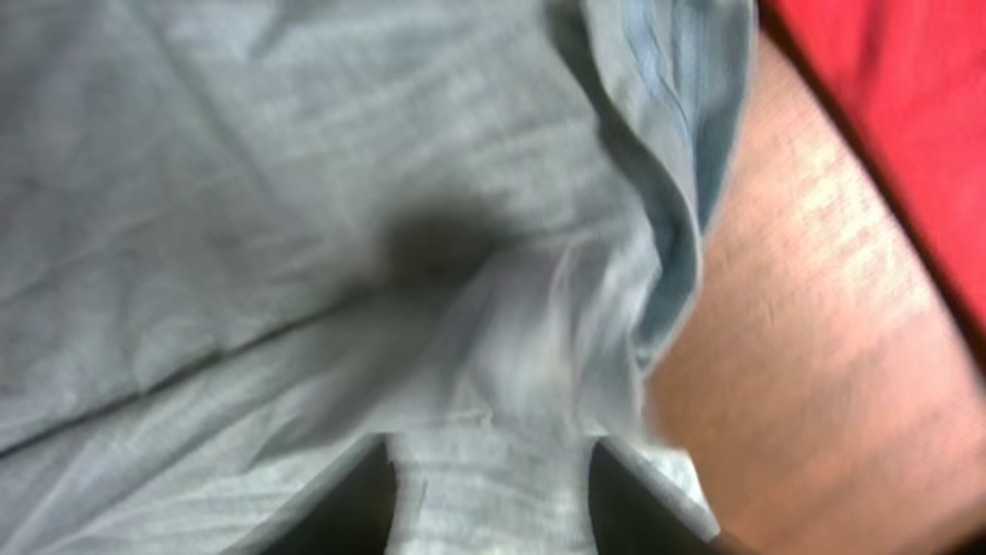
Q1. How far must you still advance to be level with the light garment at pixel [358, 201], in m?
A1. 0.094 meters

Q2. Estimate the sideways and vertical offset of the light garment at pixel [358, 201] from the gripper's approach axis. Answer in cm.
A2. 4.5 centimeters left / 2.3 centimeters up

